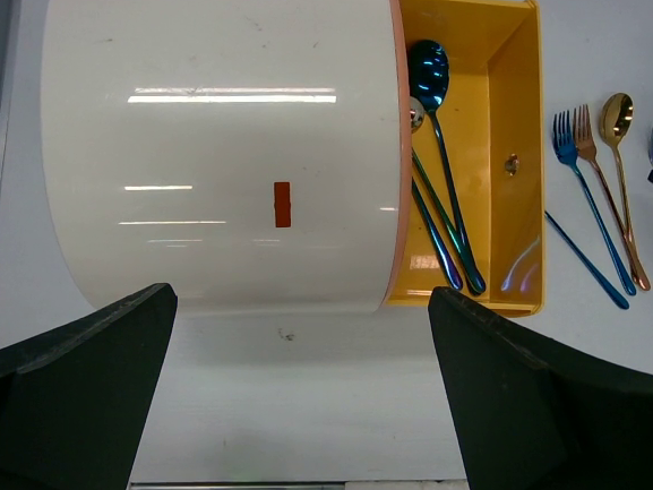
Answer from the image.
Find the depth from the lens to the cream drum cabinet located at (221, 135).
7.8 in
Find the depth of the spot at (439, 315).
5.6 in
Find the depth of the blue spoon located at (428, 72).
13.8 in
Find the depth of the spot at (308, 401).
16.9 in
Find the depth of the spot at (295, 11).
8.1 in
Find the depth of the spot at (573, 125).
19.2 in
